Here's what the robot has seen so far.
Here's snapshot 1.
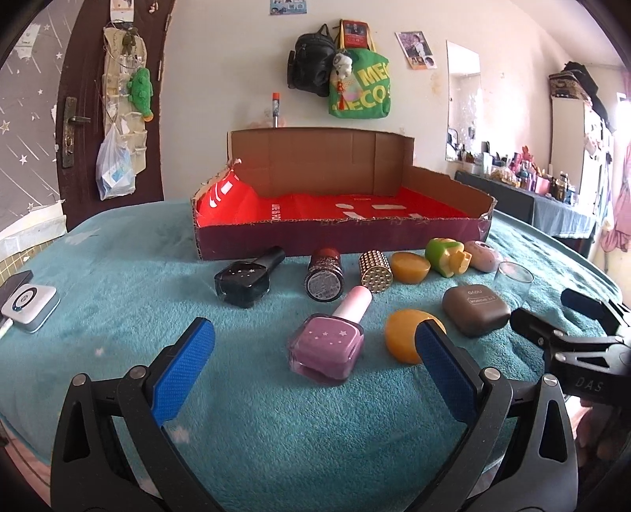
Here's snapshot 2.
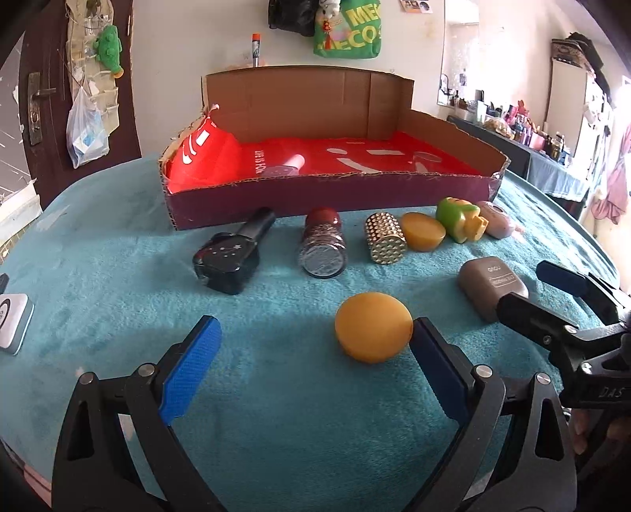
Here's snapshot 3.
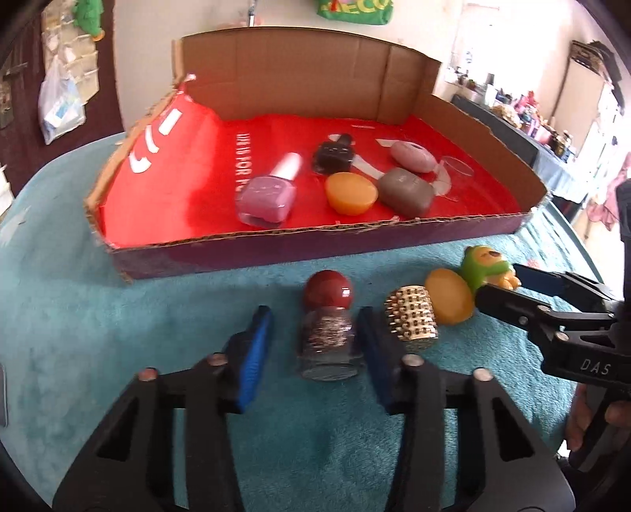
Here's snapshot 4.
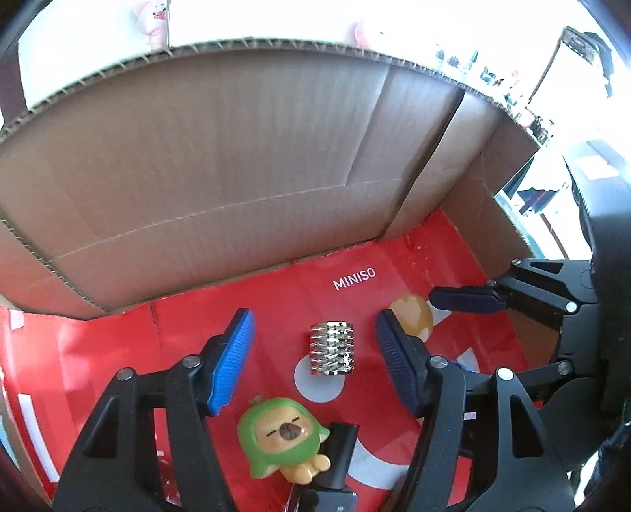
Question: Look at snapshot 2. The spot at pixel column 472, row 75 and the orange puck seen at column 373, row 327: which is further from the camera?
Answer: spot at pixel column 472, row 75

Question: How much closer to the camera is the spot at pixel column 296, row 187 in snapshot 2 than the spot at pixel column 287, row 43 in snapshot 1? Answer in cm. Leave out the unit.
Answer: 77.3

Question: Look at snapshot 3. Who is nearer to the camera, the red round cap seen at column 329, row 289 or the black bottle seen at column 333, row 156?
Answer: red round cap

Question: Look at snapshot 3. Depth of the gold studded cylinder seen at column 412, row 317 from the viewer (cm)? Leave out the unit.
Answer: 11.0

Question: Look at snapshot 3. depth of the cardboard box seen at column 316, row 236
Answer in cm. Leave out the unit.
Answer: 11.7

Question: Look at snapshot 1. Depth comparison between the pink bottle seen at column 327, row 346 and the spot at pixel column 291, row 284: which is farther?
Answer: spot at pixel column 291, row 284

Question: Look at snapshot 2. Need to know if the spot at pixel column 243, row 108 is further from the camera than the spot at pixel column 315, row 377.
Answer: Yes.

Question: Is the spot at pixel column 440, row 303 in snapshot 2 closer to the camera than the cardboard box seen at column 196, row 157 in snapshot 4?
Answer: No.

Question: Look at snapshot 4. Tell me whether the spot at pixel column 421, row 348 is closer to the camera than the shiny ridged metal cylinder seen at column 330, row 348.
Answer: Yes.

